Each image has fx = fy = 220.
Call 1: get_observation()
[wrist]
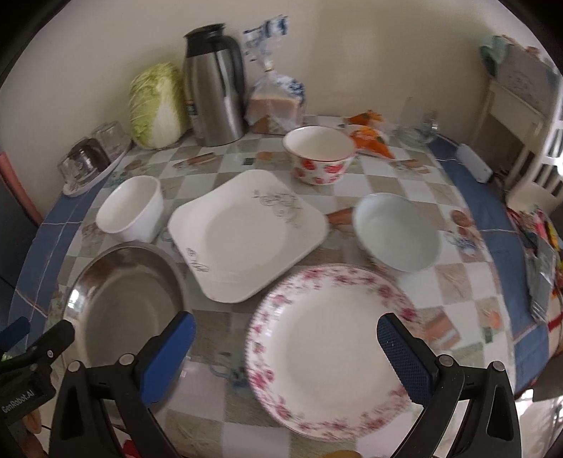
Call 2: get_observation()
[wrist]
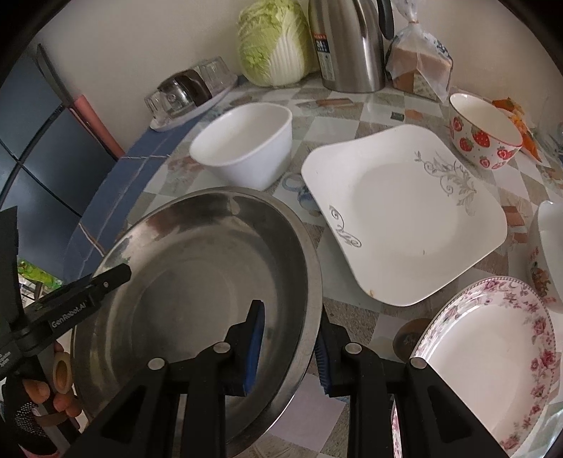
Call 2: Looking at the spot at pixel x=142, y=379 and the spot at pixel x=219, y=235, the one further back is the spot at pixel x=219, y=235.
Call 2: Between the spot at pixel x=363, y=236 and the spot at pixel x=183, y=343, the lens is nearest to the spot at pixel x=183, y=343.
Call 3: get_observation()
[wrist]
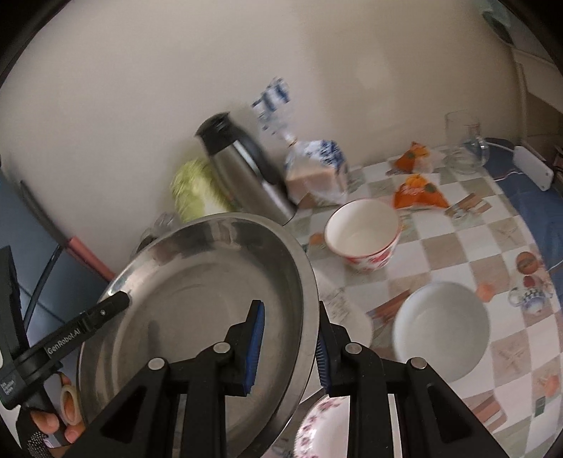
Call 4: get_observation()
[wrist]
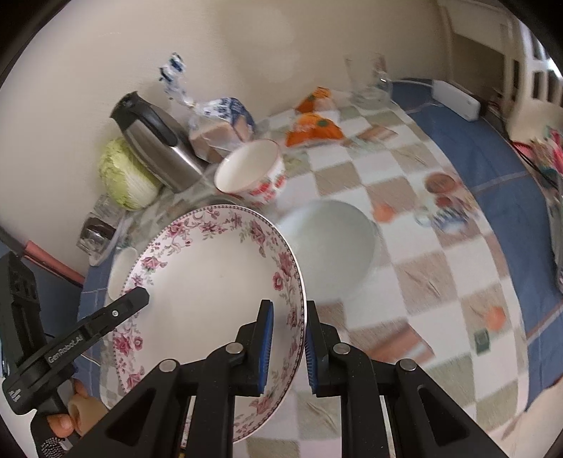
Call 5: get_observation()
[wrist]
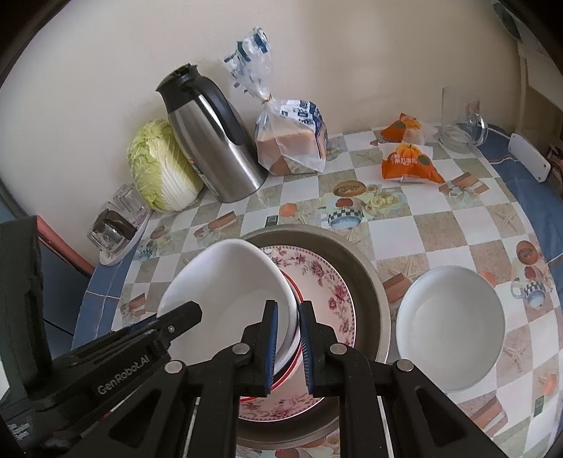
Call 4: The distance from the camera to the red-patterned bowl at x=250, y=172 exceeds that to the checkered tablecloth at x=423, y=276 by 7.1 in.
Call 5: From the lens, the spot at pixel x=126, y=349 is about 2.7 in away.
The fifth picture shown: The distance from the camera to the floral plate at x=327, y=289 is 8.0 in.
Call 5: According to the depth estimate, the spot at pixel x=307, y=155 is 14.0 in from the camera.
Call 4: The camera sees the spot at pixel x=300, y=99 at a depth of 19.2 in.
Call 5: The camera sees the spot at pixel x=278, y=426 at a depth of 4.8 in.
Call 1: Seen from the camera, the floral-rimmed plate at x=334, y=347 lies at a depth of 7.6 in.
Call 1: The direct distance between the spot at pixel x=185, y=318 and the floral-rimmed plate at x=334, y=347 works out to 6.4 in.
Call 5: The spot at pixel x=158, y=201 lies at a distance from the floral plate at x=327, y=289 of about 15.7 in.
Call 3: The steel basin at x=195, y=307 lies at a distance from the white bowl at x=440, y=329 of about 10.2 in.
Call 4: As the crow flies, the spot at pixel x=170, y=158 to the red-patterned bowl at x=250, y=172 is 8.1 in.
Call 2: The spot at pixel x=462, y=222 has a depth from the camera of 6.0 in.
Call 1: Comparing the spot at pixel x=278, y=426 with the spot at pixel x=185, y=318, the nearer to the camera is the spot at pixel x=185, y=318.
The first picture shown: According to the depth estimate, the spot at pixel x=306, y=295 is 8.9 in from the camera.
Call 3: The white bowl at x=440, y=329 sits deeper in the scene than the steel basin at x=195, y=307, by 1.5 in.
